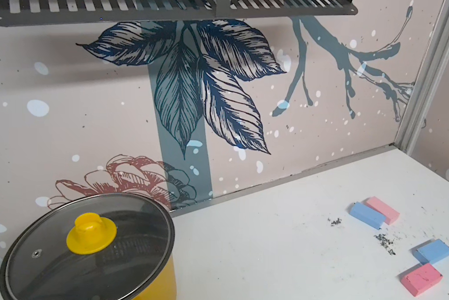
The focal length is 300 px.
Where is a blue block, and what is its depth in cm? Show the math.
Position in the image: (374, 218)
Opposite edges: (352, 207), (382, 223)
Size in pixels = √((382 - 352)² + (223 - 207)²) = 34 px
Real size ≈ 6.2 cm
Distance = focal length · real size / size in pixels = 300 · 6.2 / 34 = 54.7 cm
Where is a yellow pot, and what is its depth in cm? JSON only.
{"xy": [88, 277], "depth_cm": 29.7}
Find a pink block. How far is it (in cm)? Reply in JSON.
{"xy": [424, 277], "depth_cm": 46.8}
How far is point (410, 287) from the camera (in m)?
0.46
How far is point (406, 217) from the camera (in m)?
0.59
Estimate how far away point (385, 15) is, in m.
0.61
